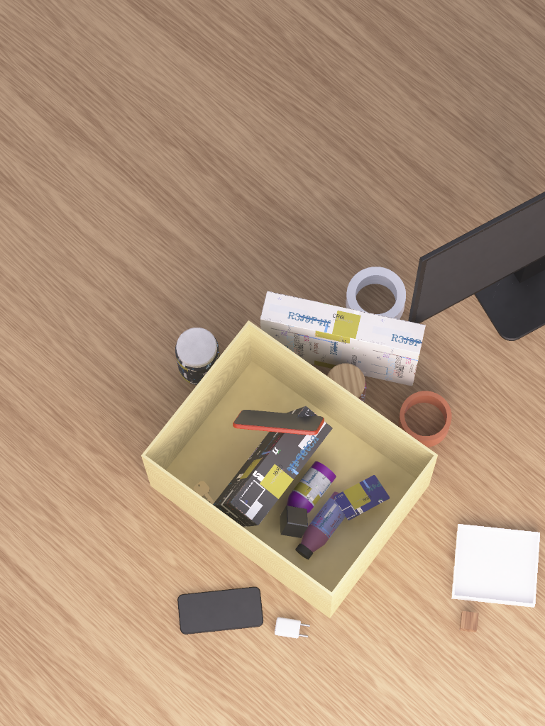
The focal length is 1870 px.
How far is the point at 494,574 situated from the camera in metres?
3.311

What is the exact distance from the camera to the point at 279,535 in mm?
3336

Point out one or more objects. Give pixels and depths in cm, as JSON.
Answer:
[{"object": "tray", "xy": [495, 565], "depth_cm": 331.6}, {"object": "block", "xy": [468, 621], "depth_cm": 326.4}]

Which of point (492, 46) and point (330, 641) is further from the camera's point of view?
point (492, 46)

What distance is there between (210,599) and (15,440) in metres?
0.462

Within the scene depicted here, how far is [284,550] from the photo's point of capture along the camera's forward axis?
332.8 cm

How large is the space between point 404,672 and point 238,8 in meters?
1.323

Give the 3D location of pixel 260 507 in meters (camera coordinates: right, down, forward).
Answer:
(-0.020, 0.247, 3.185)

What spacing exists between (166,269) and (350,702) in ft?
2.844

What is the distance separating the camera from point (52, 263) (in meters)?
3.497

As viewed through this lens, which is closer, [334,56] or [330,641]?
[330,641]

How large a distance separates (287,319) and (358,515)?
0.384 metres

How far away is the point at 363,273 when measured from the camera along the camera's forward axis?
3.433 meters

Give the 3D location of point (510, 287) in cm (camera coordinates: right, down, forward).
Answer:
(44.0, -14.0, 346.2)

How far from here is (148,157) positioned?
3.558m

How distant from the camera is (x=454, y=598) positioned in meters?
3.294

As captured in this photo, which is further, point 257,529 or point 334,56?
point 334,56

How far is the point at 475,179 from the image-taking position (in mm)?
3537
